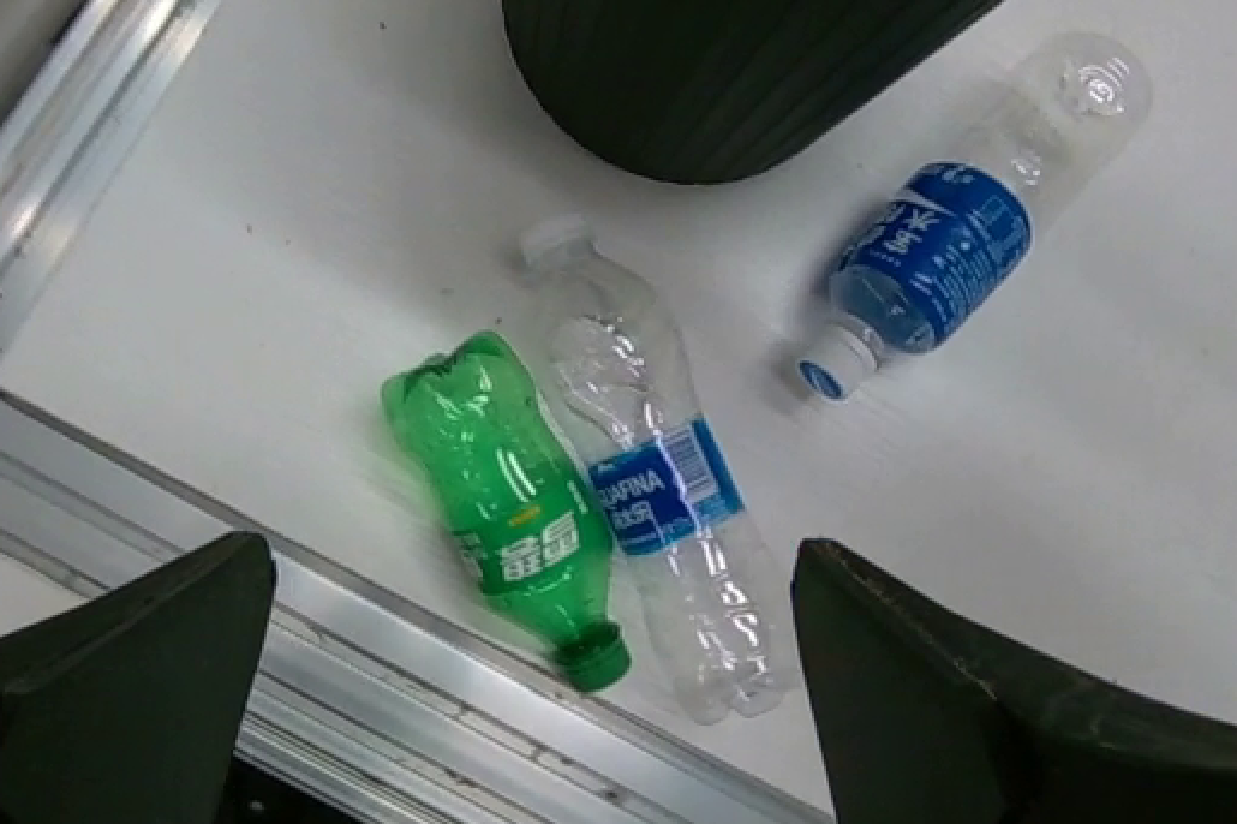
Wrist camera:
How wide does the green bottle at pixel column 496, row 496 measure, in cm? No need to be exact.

6

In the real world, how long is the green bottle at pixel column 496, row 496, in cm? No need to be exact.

16

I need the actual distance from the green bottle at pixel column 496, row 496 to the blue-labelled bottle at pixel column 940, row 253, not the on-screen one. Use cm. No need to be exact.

22

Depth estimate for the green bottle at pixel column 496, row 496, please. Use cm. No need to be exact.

38

